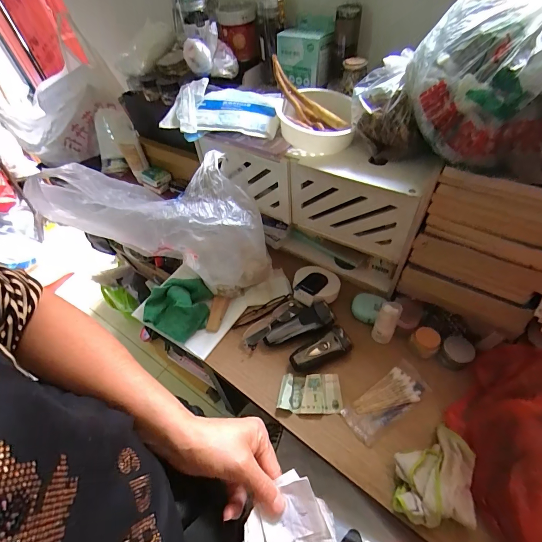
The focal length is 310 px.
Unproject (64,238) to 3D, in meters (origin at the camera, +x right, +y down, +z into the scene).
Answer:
(-1.411, -0.219, 2.108)

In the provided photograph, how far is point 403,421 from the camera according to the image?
19.98 inches

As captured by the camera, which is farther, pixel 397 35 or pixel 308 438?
pixel 397 35

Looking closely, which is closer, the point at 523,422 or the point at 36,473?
the point at 36,473

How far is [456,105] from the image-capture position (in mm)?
382

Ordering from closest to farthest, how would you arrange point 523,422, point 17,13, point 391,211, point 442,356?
point 523,422 → point 391,211 → point 442,356 → point 17,13

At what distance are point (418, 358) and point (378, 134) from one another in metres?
0.393

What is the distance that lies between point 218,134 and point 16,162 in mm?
1779

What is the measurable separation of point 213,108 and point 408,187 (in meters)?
0.405

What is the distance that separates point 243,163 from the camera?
598mm

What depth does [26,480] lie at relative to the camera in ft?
0.478

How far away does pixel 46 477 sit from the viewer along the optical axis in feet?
0.514

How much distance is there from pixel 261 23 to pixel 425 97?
1.383 feet

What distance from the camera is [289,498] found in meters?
0.297

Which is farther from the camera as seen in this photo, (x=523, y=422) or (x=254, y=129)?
(x=254, y=129)

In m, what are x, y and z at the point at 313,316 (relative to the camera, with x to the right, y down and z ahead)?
(0.084, 0.089, 0.611)

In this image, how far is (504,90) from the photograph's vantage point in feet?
1.117

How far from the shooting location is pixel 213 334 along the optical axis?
2.071ft

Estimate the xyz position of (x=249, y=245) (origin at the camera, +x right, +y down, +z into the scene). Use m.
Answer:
(-0.041, -0.048, 0.583)

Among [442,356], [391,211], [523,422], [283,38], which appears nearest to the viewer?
[523,422]

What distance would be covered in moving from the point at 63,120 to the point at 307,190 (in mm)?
817

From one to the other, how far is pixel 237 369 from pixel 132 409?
0.304m

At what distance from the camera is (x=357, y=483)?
1.517ft
